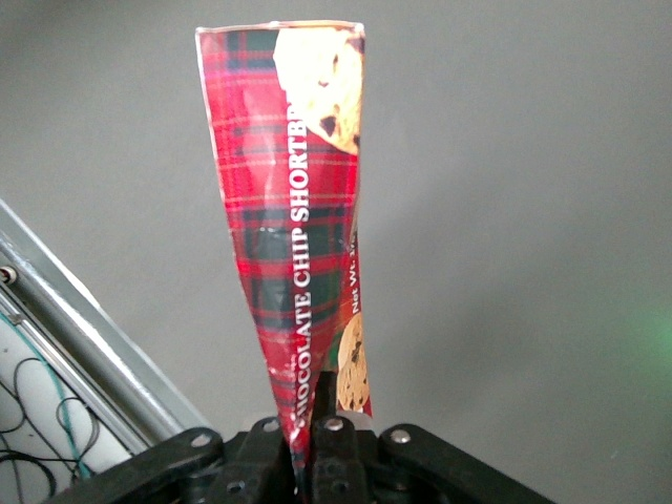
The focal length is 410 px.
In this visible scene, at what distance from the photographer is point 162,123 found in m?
0.509

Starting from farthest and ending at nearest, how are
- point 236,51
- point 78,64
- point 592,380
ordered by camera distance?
1. point 592,380
2. point 78,64
3. point 236,51

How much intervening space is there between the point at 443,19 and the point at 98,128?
0.450m

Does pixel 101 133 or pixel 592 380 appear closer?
pixel 101 133

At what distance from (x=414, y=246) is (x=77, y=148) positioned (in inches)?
17.65

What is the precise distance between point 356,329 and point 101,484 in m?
0.090

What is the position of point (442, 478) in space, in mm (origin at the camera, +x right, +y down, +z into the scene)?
(23, 50, 91)

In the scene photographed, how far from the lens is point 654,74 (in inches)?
19.70

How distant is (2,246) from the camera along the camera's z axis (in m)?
0.531

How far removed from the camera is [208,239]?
53.0cm

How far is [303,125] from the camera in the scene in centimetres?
8.8

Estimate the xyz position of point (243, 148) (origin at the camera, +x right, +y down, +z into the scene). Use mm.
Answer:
(-21, -24, 89)

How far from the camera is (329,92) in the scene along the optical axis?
0.087 metres

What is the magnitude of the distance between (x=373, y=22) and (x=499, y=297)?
0.383m

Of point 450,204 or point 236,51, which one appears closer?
point 236,51

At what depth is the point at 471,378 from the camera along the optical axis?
21.86 inches

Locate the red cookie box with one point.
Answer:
[299,222]

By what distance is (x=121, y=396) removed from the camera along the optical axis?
57.4 centimetres
